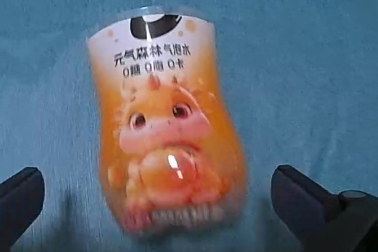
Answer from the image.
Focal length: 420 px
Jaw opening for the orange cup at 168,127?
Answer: about 5 centimeters
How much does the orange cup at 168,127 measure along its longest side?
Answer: about 8 centimeters
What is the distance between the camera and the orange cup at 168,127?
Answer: about 15 centimeters
